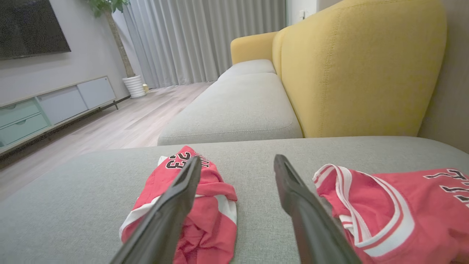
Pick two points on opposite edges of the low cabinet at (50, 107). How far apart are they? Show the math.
Real size ≈ 35.5 cm
Endpoints: (44, 93), (58, 126)
Size in the image = √((58 − 44)² + (126 − 93)²) = 36 px
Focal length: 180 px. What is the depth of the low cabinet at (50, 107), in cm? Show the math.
Distance = focal length × real size ÷ size in the image = 180 × 35.5 ÷ 36 = 177.5 cm
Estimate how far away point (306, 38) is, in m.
0.600
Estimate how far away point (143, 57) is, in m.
3.727
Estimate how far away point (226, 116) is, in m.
0.710
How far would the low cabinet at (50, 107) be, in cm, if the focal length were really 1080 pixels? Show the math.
Distance = focal length × real size ÷ size in the image = 1080 × 35.5 ÷ 36 = 1065.0 cm
